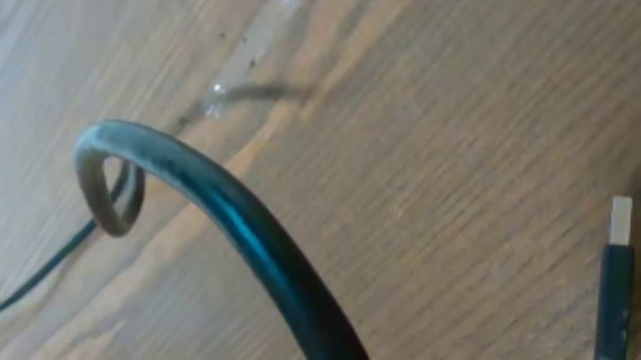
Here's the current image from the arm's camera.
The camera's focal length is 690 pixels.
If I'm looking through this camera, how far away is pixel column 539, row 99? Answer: 190 mm
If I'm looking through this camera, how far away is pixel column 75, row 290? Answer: 364 mm
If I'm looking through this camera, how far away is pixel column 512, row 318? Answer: 186 mm
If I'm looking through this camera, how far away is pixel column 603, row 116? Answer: 176 mm
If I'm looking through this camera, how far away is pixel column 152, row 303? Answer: 314 mm
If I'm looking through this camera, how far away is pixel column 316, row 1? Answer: 262 mm
